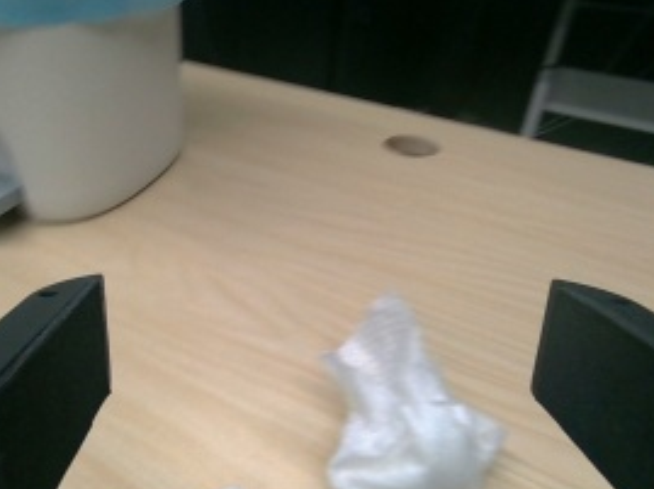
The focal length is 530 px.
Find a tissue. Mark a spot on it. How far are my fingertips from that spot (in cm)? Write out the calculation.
Where the fingertips would meet: at (310, 303), depth ~ 11.2 cm
Tissue: at (419, 448), depth ~ 17.7 cm
Ahead = object depth - fingertip depth = 17.7 - 11.2 = 6.5 cm
Right of the fingertips ~ 4.2 cm
Down from the fingertips ~ 5.4 cm
Total distance = sqrt(ahead**2 + right**2 + down**2) = sqrt(6.5**2 + 4.2**2 + 5.4**2) = 9.4 cm
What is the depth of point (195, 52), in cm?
182.9
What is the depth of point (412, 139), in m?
0.49
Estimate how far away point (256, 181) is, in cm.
41.2
